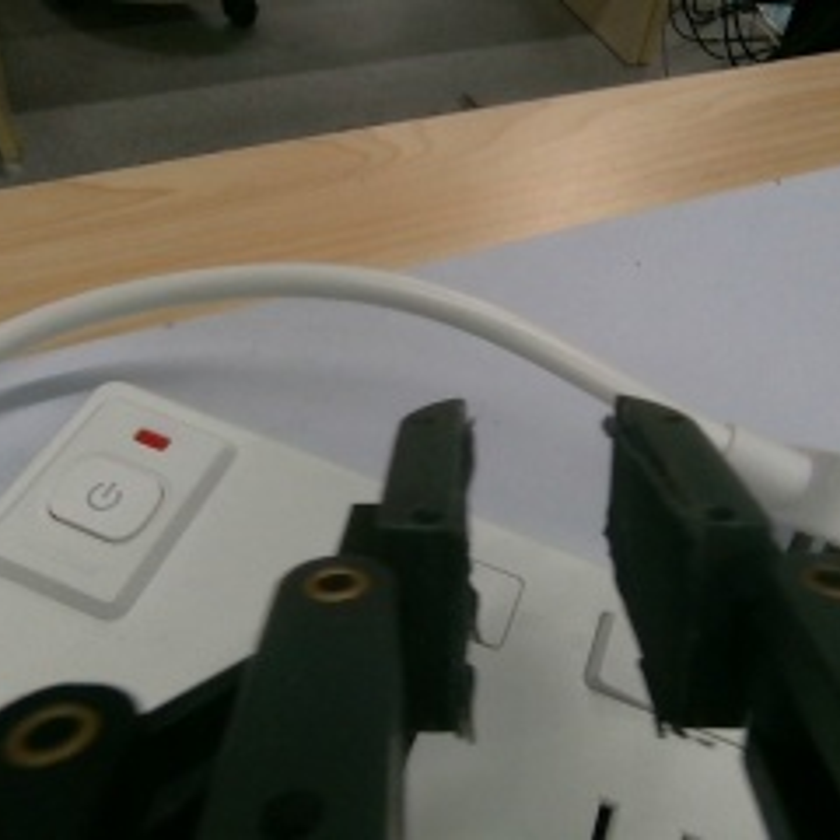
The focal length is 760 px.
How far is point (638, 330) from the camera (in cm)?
20.8
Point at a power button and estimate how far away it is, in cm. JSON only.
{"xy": [110, 495], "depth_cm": 13.3}
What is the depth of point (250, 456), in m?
0.14
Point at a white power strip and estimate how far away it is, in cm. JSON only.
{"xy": [103, 586], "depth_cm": 12.4}
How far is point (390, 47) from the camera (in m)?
1.52
